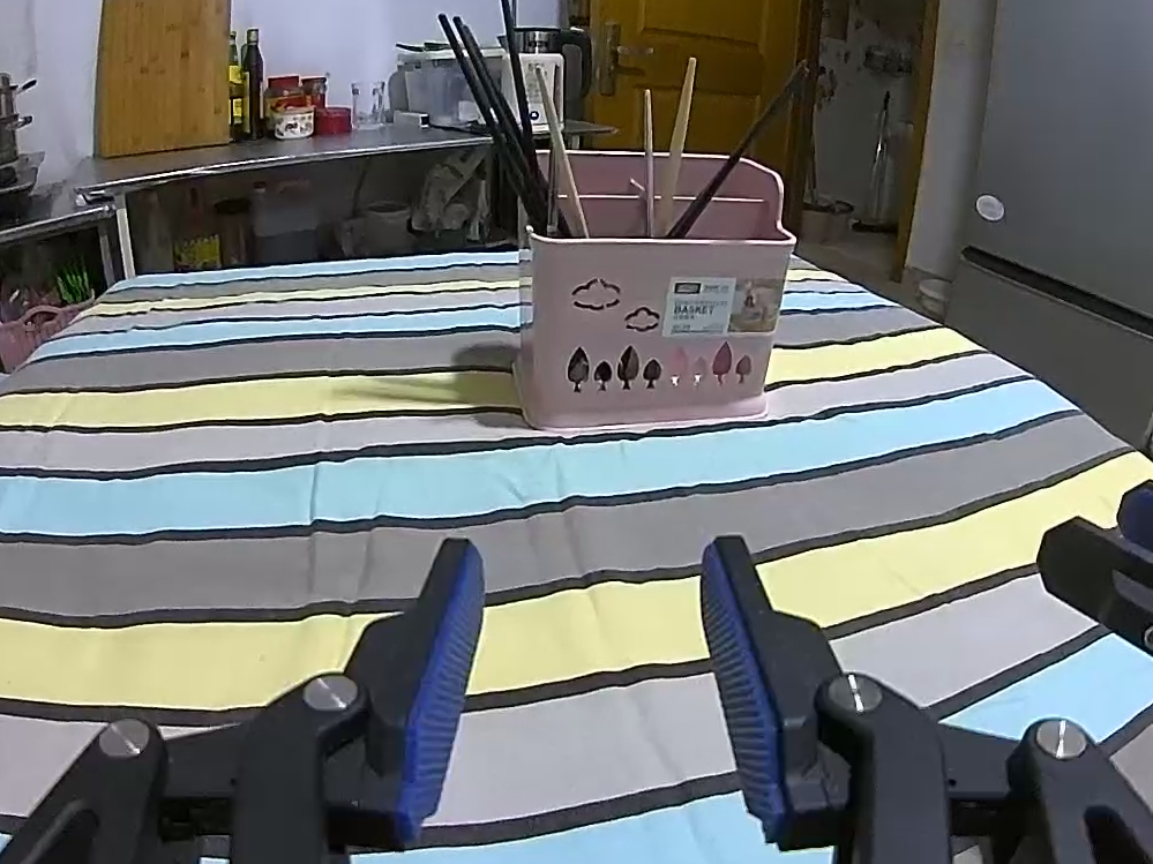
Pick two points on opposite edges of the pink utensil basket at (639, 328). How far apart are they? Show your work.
Actual size ≈ 14.3 cm
Edge pixels: (522, 286), (780, 301)
Size in the image = √((780 - 522)² + (301 - 286)²) = 258 px
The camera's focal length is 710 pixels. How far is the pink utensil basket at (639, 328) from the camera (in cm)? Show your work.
Depth = focal length · actual size / size in the image = 710 · 14.3 / 258 = 39.4 cm
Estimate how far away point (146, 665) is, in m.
0.211
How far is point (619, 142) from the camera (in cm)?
176.8
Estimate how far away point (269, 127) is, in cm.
146.0
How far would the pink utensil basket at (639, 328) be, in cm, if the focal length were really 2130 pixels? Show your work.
Depth = focal length · actual size / size in the image = 2130 · 14.3 / 258 = 118.1 cm
